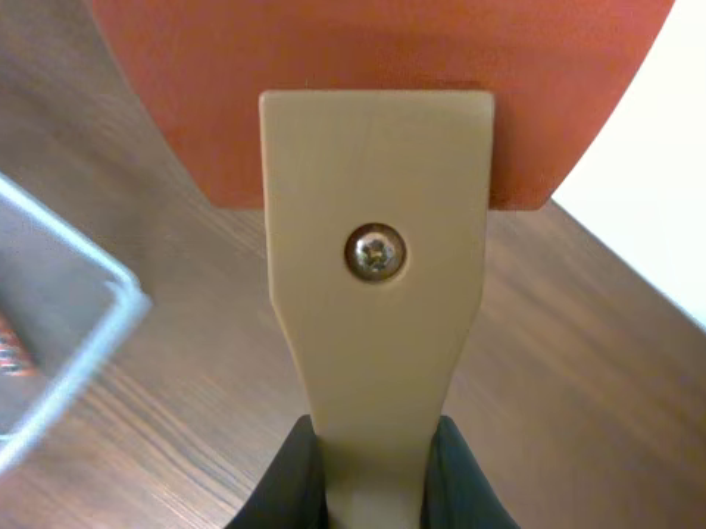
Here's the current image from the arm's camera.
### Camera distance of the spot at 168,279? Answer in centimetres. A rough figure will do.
Roughly 42 centimetres

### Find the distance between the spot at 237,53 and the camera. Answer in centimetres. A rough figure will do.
Roughly 7 centimetres

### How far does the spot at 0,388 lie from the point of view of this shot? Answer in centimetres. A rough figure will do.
Roughly 38 centimetres

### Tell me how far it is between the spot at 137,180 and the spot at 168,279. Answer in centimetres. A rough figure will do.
Roughly 9 centimetres

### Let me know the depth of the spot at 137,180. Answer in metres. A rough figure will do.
Roughly 0.43 metres

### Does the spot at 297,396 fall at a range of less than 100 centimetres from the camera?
Yes

